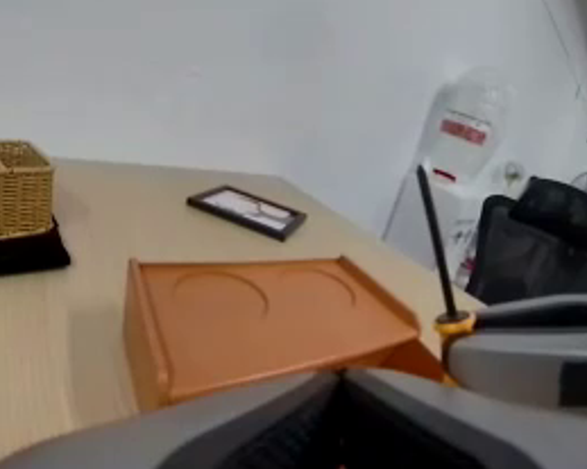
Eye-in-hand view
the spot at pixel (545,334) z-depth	0.121 m
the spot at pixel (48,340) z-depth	0.266 m
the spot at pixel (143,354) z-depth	0.220 m
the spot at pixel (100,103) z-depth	0.657 m
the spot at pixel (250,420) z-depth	0.076 m
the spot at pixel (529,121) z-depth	1.934 m
